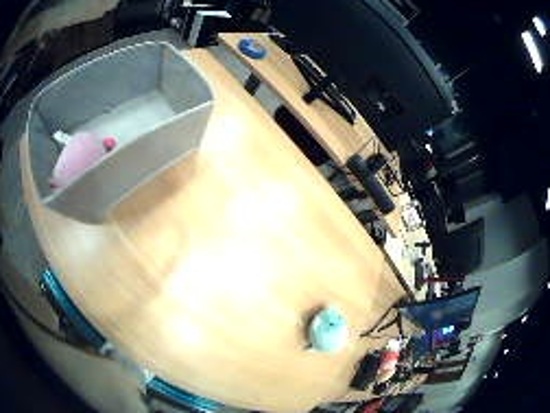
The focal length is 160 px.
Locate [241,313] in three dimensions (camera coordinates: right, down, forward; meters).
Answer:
(-0.074, 0.248, 0.346)

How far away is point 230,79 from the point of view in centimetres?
45.6

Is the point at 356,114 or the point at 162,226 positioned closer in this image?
the point at 162,226

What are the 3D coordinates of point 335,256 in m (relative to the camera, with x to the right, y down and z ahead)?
(0.192, 0.168, 0.520)

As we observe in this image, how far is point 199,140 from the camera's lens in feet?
1.111

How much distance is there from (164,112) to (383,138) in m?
0.792

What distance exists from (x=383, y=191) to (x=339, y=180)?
4.192 feet

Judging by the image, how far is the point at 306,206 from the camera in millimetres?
504

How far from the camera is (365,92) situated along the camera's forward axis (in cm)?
47.6

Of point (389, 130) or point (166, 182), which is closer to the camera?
point (166, 182)

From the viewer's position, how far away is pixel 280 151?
1.637 feet

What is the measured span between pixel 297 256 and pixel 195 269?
0.260 m

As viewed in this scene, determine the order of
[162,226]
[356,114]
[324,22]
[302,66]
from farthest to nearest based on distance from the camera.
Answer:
[356,114] → [302,66] → [324,22] → [162,226]

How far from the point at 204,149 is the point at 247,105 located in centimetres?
23.4

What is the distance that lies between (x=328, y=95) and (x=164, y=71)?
686mm

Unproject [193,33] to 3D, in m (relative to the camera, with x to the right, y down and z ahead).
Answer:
(-0.951, -1.838, 1.020)

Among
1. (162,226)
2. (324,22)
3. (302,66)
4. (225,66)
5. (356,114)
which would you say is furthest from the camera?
(225,66)

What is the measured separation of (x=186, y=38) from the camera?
1118 mm

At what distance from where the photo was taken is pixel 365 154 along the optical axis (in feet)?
2.286

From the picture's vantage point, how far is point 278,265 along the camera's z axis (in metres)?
0.417

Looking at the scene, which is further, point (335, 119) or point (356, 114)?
point (356, 114)

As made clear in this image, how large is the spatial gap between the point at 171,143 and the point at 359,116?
0.960 meters

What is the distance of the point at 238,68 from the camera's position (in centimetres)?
143.9
